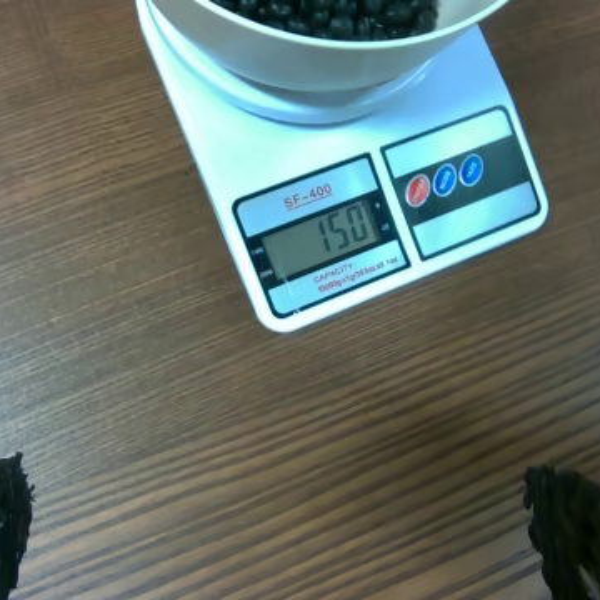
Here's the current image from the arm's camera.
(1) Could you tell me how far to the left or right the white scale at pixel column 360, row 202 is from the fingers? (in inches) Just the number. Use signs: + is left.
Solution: -1.2
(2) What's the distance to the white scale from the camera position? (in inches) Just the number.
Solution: 9.6
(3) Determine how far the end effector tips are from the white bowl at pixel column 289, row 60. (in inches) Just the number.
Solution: 5.4
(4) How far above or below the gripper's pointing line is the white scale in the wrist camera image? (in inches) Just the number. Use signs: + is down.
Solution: -0.2
